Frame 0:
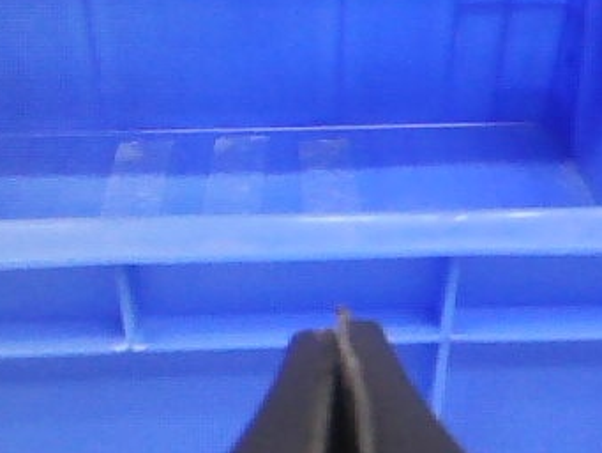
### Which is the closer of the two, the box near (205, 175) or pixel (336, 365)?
Pixel (336, 365).

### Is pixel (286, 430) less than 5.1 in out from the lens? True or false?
True.

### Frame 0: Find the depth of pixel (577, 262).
About 6.9 in.

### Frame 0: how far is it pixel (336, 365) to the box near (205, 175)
About 13.7 in.

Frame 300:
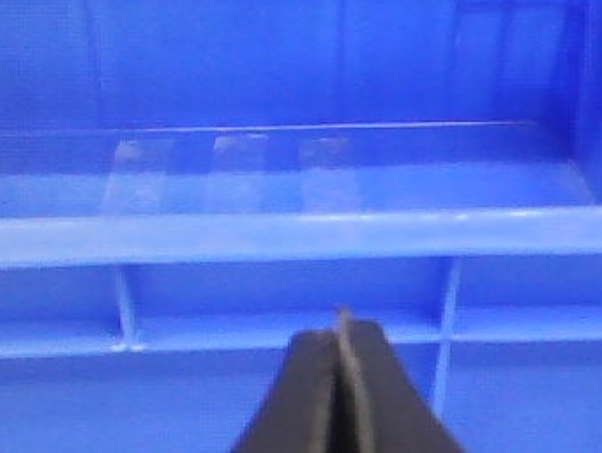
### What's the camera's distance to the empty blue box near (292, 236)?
About 6.6 in.

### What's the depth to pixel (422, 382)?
About 7.6 in.

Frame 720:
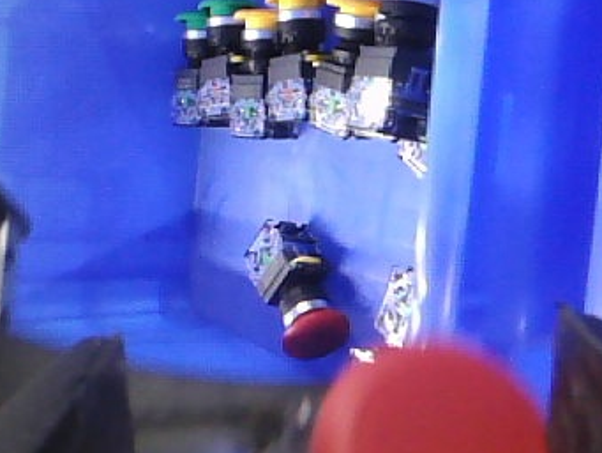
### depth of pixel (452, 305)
About 7.4 in.

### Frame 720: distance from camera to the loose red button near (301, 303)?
About 18.2 in.

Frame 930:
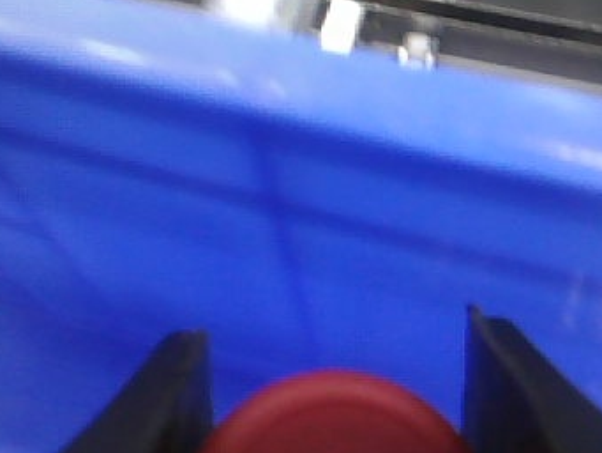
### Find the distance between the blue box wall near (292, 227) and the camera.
About 6.3 in.

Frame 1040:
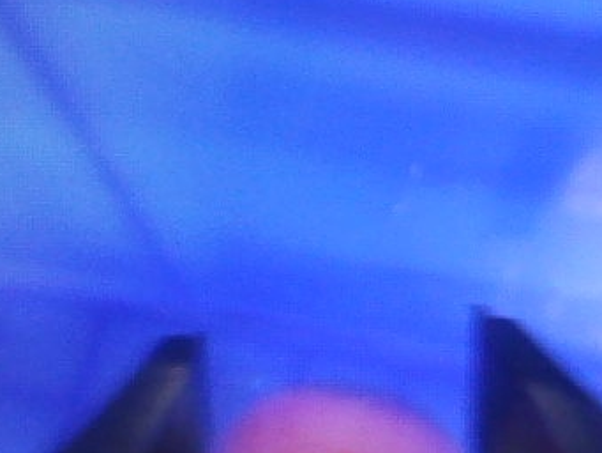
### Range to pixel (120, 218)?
About 7.7 in.

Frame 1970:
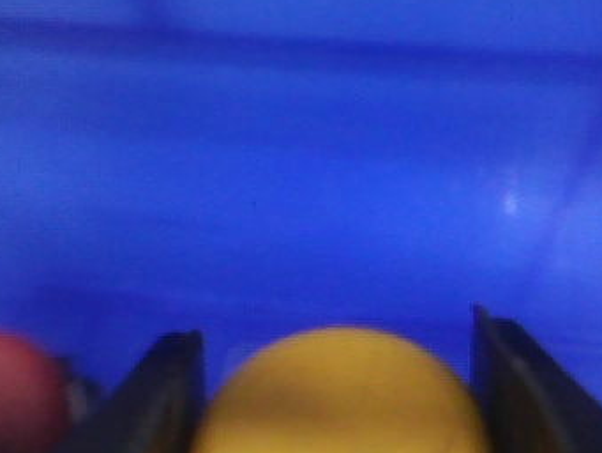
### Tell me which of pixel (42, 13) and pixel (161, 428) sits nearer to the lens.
Pixel (161, 428).

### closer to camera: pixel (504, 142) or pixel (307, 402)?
Pixel (307, 402).

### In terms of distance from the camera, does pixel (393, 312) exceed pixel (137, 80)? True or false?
True.

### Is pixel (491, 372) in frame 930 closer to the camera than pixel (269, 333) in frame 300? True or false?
True.

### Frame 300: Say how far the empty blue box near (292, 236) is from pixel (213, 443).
About 2.5 in.

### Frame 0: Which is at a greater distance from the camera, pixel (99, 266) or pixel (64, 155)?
Pixel (64, 155).

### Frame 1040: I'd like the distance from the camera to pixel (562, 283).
About 7.1 in.

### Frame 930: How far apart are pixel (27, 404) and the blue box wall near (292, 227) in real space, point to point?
About 5.9 in.

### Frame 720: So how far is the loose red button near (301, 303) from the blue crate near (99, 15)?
About 9.7 in.

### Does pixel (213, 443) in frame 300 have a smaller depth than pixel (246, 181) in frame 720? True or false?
True.

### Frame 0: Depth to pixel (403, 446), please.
About 3.3 in.

